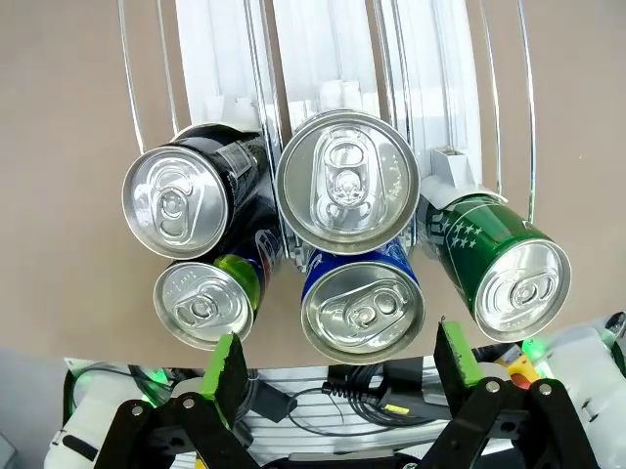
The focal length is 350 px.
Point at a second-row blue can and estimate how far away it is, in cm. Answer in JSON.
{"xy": [364, 313], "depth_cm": 14.2}
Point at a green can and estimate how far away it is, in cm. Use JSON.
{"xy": [510, 273], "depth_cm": 13.2}
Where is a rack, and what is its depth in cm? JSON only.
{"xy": [401, 100], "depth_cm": 23.3}
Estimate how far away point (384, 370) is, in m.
0.498
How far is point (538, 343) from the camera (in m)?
0.480
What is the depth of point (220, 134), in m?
0.176
